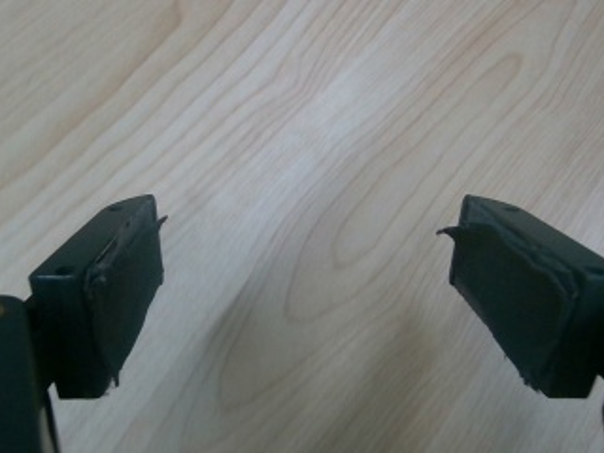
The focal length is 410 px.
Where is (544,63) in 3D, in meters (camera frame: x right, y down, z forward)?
(0.088, -0.060, 0.154)

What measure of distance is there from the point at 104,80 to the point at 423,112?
0.415ft

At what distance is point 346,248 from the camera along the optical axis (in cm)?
12.9

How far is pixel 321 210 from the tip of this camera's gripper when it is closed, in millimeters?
24

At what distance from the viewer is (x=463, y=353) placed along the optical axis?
0.379 feet

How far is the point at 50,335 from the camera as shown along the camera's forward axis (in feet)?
0.222

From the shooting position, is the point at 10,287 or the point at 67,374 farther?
the point at 10,287

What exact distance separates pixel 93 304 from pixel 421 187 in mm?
104

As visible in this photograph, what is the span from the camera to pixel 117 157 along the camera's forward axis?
14.7 centimetres

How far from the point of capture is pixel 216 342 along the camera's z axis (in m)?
0.120

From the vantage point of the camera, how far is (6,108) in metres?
0.160

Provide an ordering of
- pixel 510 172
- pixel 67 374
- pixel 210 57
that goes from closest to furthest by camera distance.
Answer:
pixel 67 374
pixel 510 172
pixel 210 57

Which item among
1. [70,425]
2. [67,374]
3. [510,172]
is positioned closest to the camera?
[67,374]

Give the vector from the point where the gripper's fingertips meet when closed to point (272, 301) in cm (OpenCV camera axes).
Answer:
(-1.2, 2.1, 1.2)

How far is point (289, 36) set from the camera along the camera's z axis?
0.165 m

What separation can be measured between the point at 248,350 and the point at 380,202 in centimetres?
6.2

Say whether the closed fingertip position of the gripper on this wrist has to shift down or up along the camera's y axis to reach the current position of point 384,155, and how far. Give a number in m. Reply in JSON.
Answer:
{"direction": "up", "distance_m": 0.026}

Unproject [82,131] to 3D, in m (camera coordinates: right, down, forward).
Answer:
(-0.085, -0.037, 0.153)

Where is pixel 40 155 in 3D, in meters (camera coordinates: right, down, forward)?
(-0.099, -0.027, 0.149)

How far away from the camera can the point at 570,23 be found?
161mm

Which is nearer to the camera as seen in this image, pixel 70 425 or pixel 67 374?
pixel 67 374

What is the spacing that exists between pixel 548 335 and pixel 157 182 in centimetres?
12.1

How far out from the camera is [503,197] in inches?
5.28

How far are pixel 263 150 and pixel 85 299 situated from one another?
9.0 cm

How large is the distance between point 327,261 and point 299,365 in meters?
0.032

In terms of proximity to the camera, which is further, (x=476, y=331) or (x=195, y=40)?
(x=195, y=40)

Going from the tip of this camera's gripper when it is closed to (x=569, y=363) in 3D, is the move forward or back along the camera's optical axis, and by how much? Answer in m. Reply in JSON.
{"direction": "back", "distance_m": 0.038}
